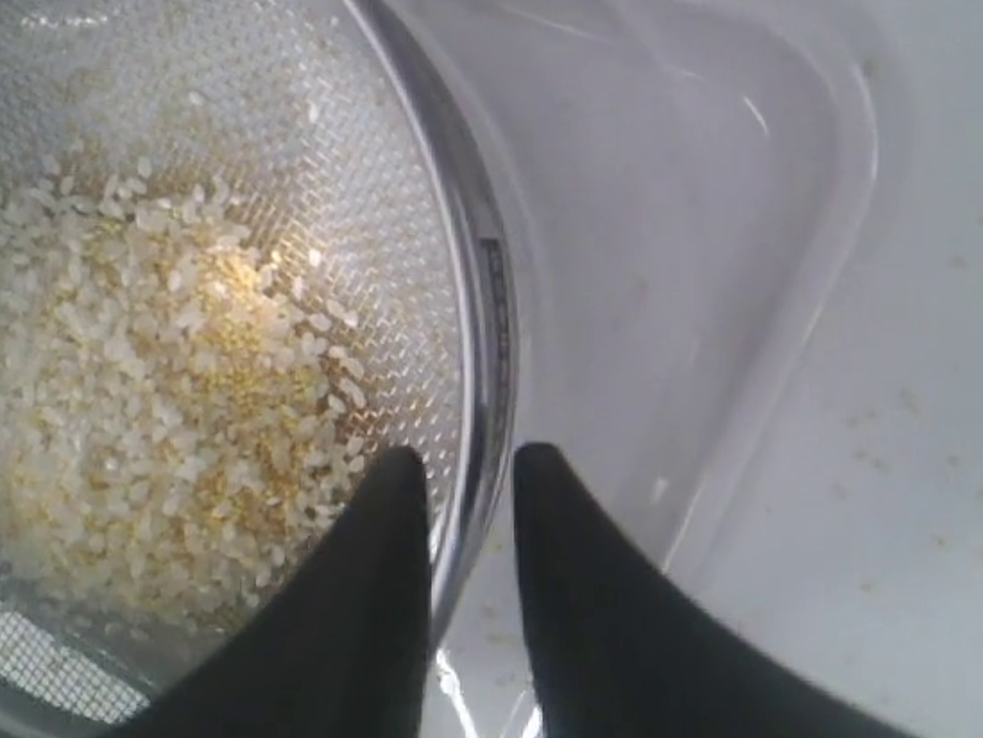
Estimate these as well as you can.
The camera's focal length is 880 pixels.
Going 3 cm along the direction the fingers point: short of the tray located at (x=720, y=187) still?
Yes.

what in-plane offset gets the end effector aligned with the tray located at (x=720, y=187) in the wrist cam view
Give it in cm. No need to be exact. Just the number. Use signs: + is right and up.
(5, 4)

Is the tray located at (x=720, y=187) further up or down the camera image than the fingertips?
Up.

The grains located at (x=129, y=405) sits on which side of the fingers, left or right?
left

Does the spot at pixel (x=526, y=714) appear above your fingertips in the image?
No.

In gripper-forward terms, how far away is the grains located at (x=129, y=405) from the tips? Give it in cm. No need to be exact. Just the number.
7

